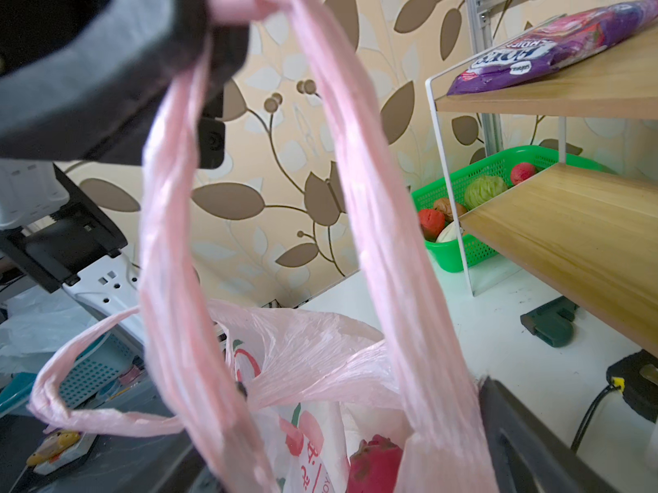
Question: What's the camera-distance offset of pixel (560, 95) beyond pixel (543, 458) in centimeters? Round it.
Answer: From the camera, pixel (560, 95) is more distant than pixel (543, 458) by 12 centimeters.

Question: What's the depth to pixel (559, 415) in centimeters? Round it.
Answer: Relative to the camera, pixel (559, 415) sits at a depth of 30 centimeters.

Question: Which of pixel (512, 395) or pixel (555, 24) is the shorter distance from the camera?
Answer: Of the two, pixel (512, 395) and pixel (555, 24), the one nearest the camera is pixel (512, 395).

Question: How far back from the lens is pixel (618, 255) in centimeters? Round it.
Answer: The depth of pixel (618, 255) is 25 centimeters.

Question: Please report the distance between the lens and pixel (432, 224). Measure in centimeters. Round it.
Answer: Relative to the camera, pixel (432, 224) sits at a depth of 63 centimeters.

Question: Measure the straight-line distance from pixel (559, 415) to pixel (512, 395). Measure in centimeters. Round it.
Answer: The segment joining pixel (559, 415) and pixel (512, 395) has a length of 35 centimeters.

